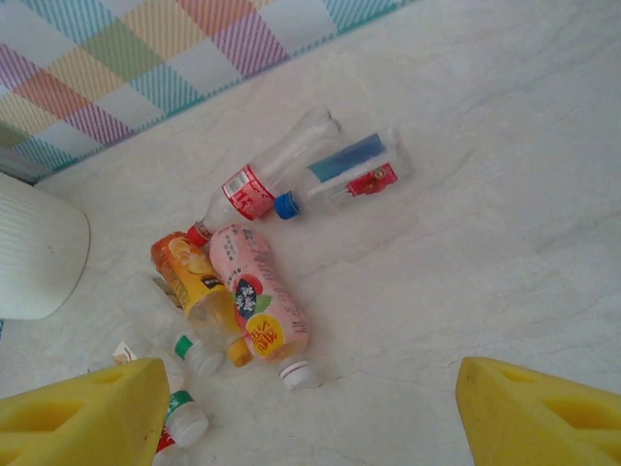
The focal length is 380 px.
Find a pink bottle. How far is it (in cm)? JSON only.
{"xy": [273, 324], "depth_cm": 38.1}
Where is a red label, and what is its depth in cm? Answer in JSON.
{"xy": [246, 193], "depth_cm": 46.3}
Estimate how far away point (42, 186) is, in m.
0.823
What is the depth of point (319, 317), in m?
0.431
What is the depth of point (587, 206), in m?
0.344
